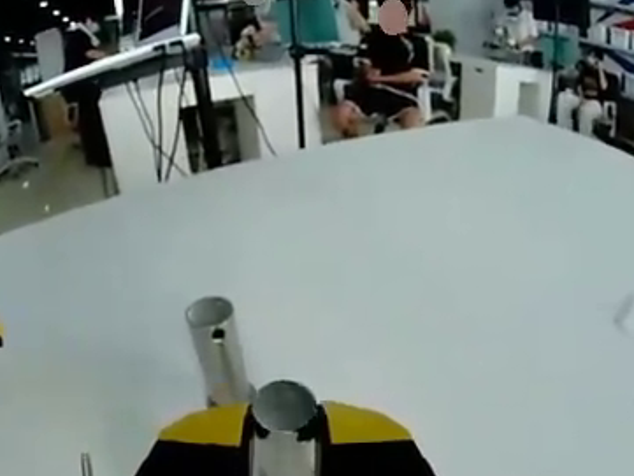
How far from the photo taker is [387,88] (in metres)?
2.051

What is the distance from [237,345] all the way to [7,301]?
0.795 ft

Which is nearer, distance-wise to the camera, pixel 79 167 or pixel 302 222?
pixel 302 222

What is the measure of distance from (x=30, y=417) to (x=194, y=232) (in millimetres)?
215

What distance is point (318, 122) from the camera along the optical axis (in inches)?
79.33

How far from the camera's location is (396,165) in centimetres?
46.4

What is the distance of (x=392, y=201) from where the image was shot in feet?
1.225

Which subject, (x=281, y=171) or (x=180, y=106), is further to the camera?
(x=180, y=106)

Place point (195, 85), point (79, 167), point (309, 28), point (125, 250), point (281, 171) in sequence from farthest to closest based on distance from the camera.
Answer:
1. point (79, 167)
2. point (309, 28)
3. point (195, 85)
4. point (281, 171)
5. point (125, 250)

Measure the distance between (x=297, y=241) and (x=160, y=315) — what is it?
0.129m

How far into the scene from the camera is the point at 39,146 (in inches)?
139.94

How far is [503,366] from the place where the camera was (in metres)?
0.188

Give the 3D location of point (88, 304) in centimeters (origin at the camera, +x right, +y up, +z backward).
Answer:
(-16.8, -5.0, -23.7)

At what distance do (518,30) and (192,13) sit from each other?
4357 millimetres

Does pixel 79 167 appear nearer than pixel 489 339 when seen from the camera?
No

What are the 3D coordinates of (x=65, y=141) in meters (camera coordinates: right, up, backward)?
(-2.970, 1.189, -3.638)

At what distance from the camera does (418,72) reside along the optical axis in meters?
2.017

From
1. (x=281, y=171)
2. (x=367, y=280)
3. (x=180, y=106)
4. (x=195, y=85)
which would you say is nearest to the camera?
(x=367, y=280)

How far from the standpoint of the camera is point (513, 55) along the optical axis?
354.1 cm

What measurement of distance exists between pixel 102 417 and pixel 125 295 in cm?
10.9

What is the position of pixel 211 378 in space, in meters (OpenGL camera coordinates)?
(-0.045, -0.062, -0.151)

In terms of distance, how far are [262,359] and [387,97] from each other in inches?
83.34

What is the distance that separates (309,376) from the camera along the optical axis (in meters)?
0.190
